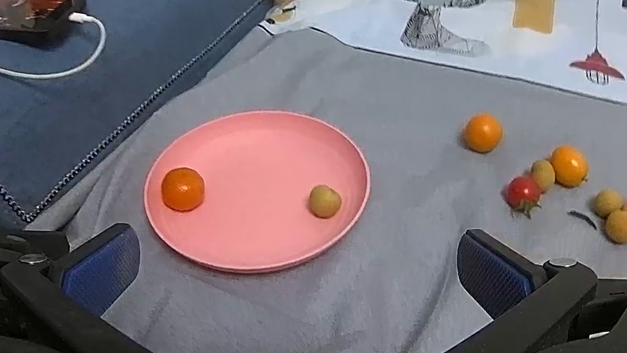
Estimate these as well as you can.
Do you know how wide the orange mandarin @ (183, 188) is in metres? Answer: Maybe 0.041 m.
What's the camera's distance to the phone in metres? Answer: 0.420 m, roughly.
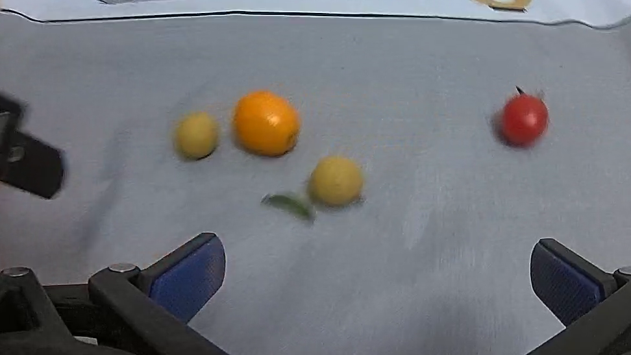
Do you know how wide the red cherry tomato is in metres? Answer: Maybe 0.031 m.
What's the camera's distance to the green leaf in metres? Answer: 0.255 m, roughly.
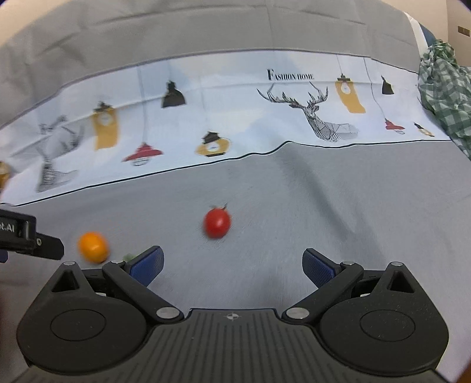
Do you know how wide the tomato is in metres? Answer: Maybe 0.033 m.
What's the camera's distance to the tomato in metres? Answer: 0.240 m, roughly.
